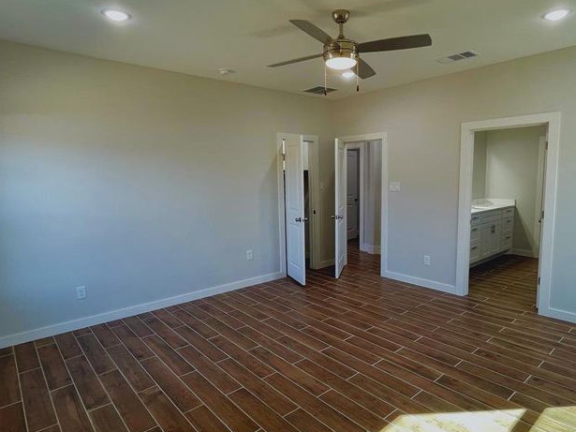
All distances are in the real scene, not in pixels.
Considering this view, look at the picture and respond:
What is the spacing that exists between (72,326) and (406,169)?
4400 millimetres

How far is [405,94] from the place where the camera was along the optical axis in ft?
15.4

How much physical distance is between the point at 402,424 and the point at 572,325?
251 cm

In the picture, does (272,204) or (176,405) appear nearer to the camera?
(176,405)

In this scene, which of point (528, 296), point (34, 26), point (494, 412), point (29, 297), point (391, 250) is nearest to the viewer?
point (494, 412)

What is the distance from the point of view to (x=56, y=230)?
3622 millimetres

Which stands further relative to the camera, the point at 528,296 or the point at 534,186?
the point at 534,186

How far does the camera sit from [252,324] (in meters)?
3.76

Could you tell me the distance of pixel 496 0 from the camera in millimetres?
2335

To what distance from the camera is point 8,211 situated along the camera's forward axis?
339 centimetres

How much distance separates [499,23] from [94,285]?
4.60 meters

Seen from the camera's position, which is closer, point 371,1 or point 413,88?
point 371,1

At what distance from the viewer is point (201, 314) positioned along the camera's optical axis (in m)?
4.08

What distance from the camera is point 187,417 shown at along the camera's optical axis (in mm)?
2385

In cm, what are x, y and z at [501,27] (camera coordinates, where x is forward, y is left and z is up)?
(279, -182, 160)

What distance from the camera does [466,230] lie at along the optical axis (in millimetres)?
4217

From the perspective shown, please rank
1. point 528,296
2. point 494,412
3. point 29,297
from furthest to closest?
point 528,296, point 29,297, point 494,412

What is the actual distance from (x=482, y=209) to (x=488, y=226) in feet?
1.16

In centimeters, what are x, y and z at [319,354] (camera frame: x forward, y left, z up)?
(308, -29, -123)

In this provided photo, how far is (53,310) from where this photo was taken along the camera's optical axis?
12.1 ft

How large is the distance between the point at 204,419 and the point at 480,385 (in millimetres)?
2007

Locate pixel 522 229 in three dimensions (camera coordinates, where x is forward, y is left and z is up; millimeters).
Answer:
(6111, -4349, -243)

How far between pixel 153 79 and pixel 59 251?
208 centimetres
